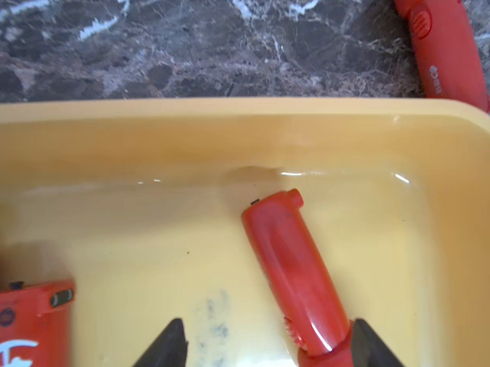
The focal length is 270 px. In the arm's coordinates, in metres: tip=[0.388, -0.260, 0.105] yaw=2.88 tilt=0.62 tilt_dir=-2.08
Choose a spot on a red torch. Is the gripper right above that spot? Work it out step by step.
Red torch: pixel (295, 272)
Where the gripper would land: (246, 276)
Error right in the image ≈ 0.026 m
Error up in the image ≈ 0.008 m
Image right, in the arm's axes = (cos(yaw), sin(yaw)) = (cos(2.88), sin(2.88)) = (-0.966, 0.259)
Image up, in the arm's axes = (-sin(yaw), cos(yaw)) = (-0.259, -0.966)
Move = error right × image right + error up × image up = 0.026 × (-0.966, 0.259) + 0.008 × (-0.259, -0.966) = (-0.027, -0.001) m
Goal = tip + move = (0.388, -0.260) + (-0.027, -0.001) = (0.361, -0.261) m
Length of the move = √((-0.027)² + (-0.001)²) = 0.027 m
Lined up (within 0.02 m)? 0.027 ≥ 0.02, so no
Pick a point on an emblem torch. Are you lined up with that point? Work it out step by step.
Emblem torch: pixel (21, 335)
Where the gripper would land: (246, 276)
Error right in the image ≈ -0.115 m
Error up in the image ≈ -0.017 m
Image right, in the arm's axes = (cos(yaw), sin(yaw)) = (cos(2.88), sin(2.88)) = (-0.966, 0.259)
Image up, in the arm's axes = (-sin(yaw), cos(yaw)) = (-0.259, -0.966)
Move = error right × image right + error up × image up = -0.115 × (-0.966, 0.259) + (-0.017) × (-0.259, -0.966) = (0.115, -0.013) m
Goal = tip + move = (0.388, -0.260) + (0.115, -0.013) = (0.503, -0.273) m
Length of the move = √(0.115² + (-0.013)²) = 0.116 m
Lined up (within 0.02 m)? 0.116 ≥ 0.02, so no
